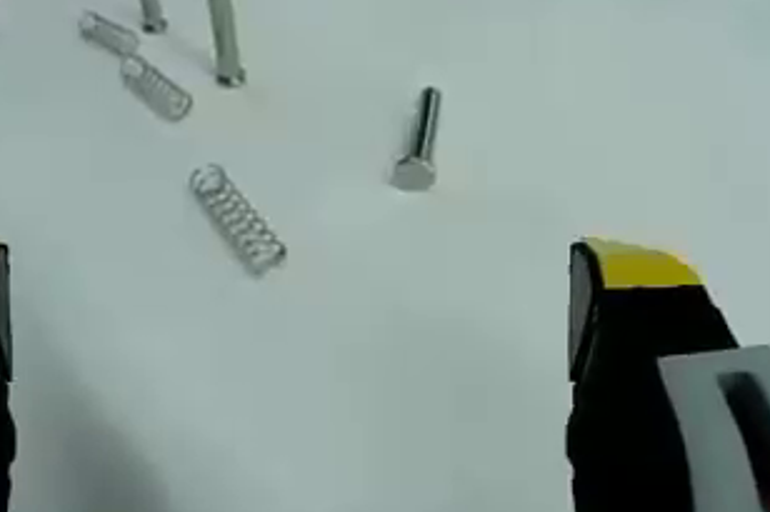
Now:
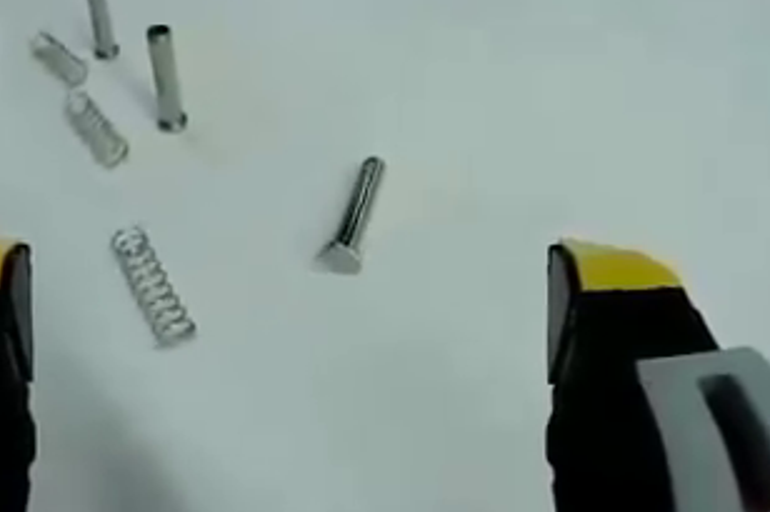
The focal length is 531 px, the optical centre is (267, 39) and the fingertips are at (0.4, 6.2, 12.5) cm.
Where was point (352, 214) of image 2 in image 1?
[421, 131]
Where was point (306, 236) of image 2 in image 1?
[377, 161]
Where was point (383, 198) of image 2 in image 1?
[443, 122]
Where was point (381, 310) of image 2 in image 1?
[444, 244]
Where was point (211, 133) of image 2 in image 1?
[267, 89]
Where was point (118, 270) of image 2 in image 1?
[198, 209]
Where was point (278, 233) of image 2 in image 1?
[351, 161]
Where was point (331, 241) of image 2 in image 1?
[403, 159]
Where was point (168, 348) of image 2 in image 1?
[256, 276]
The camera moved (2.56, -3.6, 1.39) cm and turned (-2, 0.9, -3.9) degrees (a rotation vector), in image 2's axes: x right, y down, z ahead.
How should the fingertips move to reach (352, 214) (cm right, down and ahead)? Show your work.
In image 1: (421, 131)
Lens distortion: small
Corrected for the turn = (421, 131) rotated by (2, -0.9, 3.9) degrees = (405, 122)
Shift in y = 122 - 214 = -92 px
Pixels from centre = 122 - 39 = 83 px
Depth = (focal length · move down - pixels from centre · move ahead) / shift = (531 · (-3.6) - 83 · 1.39) / (-92) = (-1911.6 - 115.37) / (-92) = -2026.97 / (-92) = 22.0 cm
Right of the camera ≈ 3.7 cm
Down from the camera ≈ 7.6 cm
Offset = (right, down, depth) - fingertips = (3.7, 7.6, 22.0) - (0.4, 6.2, 12.5) = (3.3, 1.4, 9.5) cm
If I closed now, would that point be between the fingertips? no
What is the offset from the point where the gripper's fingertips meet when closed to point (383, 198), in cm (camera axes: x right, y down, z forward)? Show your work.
In image 1: (443, 122)
Lens distortion: small
Corrected for the turn = (443, 122) rotated by (2, -0.9, 3.9) degrees = (428, 114)
Shift in y = 114 - 198 = -84 px
Pixels from centre = 114 - 39 = 75 px
Depth = (focal length · move down - pixels from centre · move ahead) / shift = (531 · (-3.6) - 75 · 1.39) / (-84) = (-1911.6 - 104.25) / (-84) = -2015.85 / (-84) = 24.0 cm
Right of the camera ≈ 5.5 cm
Down from the camera ≈ 7.6 cm
Offset = (right, down, depth) - fingertips = (5.5, 7.6, 24.0) - (0.4, 6.2, 12.5) = (5.1, 1.4, 11.5) cm
If I closed now, would that point be between the fingertips? no
